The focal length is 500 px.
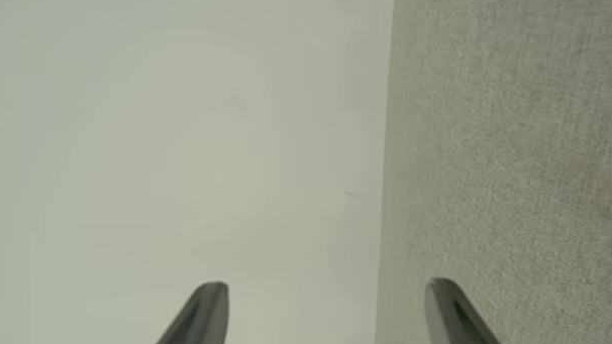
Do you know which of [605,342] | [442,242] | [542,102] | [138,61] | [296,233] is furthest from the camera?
[296,233]

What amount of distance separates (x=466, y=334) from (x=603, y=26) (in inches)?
4.77

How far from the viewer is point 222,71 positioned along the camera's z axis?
618mm

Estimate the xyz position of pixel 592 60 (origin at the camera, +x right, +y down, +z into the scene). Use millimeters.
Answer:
(92, -36, 160)

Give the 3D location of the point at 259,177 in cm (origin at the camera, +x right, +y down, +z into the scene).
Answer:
(-5.9, 0.8, 65.2)

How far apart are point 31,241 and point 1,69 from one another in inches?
8.28

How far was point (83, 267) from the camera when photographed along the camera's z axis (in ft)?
2.21

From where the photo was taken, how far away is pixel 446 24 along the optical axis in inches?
10.98

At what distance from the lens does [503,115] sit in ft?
0.70

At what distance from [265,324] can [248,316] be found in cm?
2.8

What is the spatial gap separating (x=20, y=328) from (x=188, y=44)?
0.46 meters

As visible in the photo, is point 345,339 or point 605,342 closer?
point 605,342

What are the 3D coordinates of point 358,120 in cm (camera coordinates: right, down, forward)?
(6.7, -6.2, 63.8)

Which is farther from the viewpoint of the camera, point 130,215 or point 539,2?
point 130,215

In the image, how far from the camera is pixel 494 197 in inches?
8.58

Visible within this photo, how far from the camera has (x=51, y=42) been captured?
23.64 inches

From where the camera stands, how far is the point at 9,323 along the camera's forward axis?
68.9 cm

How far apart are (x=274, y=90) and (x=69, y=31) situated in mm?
229

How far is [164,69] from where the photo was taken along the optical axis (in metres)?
0.61

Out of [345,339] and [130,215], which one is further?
[345,339]

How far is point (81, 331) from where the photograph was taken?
69.9cm

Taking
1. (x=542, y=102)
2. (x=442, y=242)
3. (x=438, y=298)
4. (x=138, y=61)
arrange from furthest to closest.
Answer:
1. (x=138, y=61)
2. (x=442, y=242)
3. (x=542, y=102)
4. (x=438, y=298)

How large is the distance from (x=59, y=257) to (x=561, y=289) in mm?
657
